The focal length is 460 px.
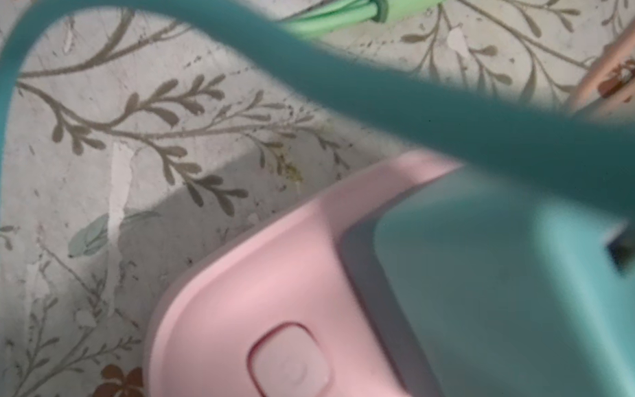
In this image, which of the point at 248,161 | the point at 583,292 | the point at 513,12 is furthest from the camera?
the point at 513,12

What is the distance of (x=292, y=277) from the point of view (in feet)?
0.31

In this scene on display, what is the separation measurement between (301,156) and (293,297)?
5.1 centimetres

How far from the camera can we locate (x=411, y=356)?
3.94 inches

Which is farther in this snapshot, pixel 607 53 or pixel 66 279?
pixel 607 53

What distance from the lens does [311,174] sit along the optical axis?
0.447ft

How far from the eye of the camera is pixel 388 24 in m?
0.15

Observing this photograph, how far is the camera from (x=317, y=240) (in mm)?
98

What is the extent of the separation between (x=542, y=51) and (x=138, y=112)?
0.13 m

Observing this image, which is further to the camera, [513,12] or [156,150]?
[513,12]

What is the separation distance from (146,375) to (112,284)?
0.04 metres

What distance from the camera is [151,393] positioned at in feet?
0.26

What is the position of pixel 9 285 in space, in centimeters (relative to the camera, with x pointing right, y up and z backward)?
(-7.6, -2.0, -9.9)

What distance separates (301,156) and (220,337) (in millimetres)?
61

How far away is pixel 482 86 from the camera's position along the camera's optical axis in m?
0.16

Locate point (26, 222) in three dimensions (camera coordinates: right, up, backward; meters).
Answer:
(-0.073, -0.005, -0.103)

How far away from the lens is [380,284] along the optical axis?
0.327 ft

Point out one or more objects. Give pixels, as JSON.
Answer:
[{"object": "teal plug", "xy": [542, 336]}]
